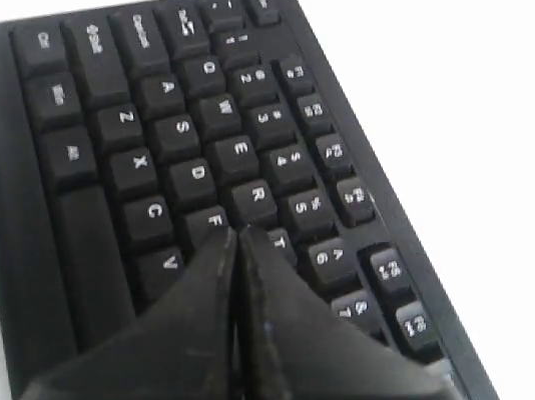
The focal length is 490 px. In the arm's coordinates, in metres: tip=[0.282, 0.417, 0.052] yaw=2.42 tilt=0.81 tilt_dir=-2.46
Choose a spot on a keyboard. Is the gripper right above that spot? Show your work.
Keyboard: pixel (143, 125)
Going straight down, the gripper lands at: (199, 316)
Error right in the picture ≈ -0.026 m
Error up in the picture ≈ 0.066 m
Picture right, in the arm's axes = (cos(yaw), sin(yaw)) = (cos(2.42), sin(2.42)) = (-0.751, 0.661)
Picture up, in the arm's axes = (-sin(yaw), cos(yaw)) = (-0.661, -0.751)
Move = error right * picture right + error up * picture up = -0.026 * (-0.751, 0.661) + 0.066 * (-0.661, -0.751) = (-0.024, -0.067) m
Target = tip + move = (0.282, 0.417) + (-0.024, -0.067) = (0.258, 0.350) m
Length of the move = sqrt((-0.024)^2 + (-0.067)^2) = 0.071 m
Lined up (within 0.02 m)? 0.071 >= 0.02, so no
